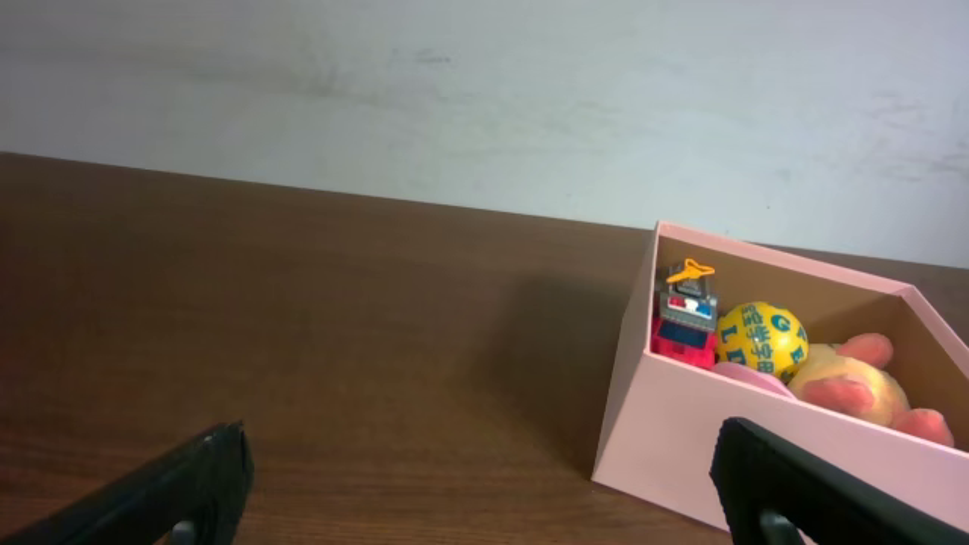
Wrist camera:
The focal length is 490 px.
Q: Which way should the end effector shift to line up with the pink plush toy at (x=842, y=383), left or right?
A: right
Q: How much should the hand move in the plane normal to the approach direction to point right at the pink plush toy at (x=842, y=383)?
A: right by 0.219m and down by 0.121m
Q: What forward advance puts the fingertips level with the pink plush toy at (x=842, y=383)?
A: 0.169m
